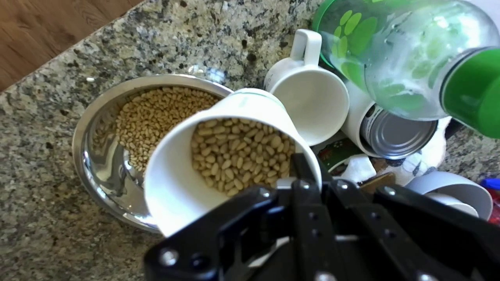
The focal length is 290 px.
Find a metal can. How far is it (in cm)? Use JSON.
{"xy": [396, 136], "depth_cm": 31.3}
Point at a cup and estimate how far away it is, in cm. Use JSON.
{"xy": [309, 90], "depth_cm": 35.9}
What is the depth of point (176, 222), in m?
0.158
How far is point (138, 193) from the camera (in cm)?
40.2
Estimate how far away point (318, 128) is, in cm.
34.7
